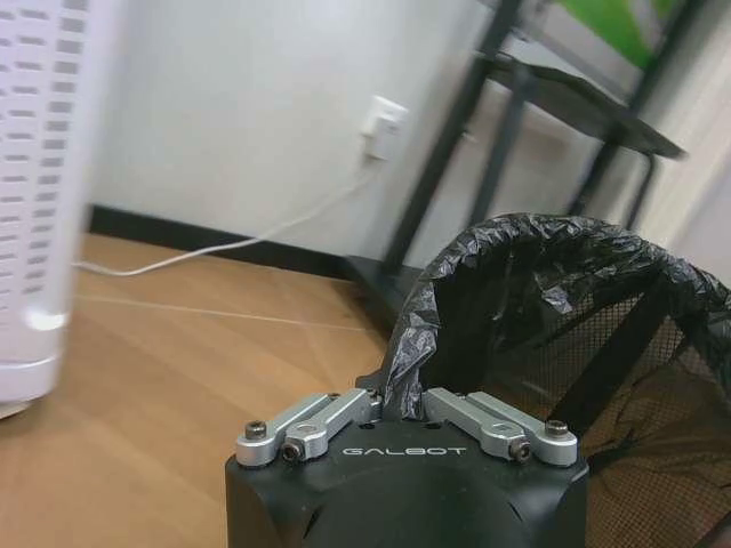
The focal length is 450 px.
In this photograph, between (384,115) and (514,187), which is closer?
(384,115)

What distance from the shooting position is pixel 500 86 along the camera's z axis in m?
1.068

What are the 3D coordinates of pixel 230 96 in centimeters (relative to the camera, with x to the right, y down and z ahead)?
(-25.6, -34.5, 83.4)

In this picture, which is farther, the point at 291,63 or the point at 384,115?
the point at 384,115

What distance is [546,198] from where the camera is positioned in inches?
51.94

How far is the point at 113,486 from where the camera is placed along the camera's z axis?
43.1cm

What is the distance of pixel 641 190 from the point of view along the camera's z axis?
1.090 metres

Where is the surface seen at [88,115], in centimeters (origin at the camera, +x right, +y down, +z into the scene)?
(-20.7, -12.3, 33.0)

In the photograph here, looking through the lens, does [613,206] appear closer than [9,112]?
No

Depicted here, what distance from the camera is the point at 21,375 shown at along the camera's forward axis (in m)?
0.393

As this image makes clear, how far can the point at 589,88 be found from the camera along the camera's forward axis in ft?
2.590

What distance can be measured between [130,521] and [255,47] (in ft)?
2.498

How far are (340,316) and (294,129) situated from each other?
39.9 centimetres

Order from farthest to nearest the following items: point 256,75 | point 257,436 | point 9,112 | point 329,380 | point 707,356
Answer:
point 256,75
point 329,380
point 9,112
point 707,356
point 257,436

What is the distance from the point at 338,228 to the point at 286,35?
419 millimetres

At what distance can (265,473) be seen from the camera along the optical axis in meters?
0.136

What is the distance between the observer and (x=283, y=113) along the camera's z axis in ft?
2.920

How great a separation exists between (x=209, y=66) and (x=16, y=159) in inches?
22.32

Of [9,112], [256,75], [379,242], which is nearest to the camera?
[9,112]

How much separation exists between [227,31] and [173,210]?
347mm

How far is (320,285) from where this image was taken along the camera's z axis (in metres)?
1.055

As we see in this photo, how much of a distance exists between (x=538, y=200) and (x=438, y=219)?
345 mm

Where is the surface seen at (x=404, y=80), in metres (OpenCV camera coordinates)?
(0.080, -0.432, 0.963)
